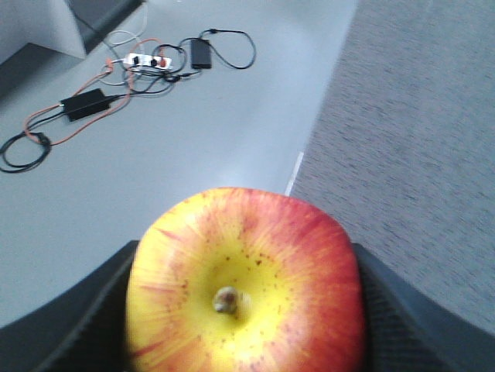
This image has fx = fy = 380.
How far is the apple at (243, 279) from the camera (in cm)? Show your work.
True span ~ 5.7 cm
Opposite edges: (129, 279), (359, 279)
Span in the image = 359 - 129 = 230 px
Distance = focal length * true span / span in the image = 380 * 5.7 / 230 = 9.4 cm
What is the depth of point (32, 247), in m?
1.25
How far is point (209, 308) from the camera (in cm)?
9.3
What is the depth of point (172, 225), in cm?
10.2
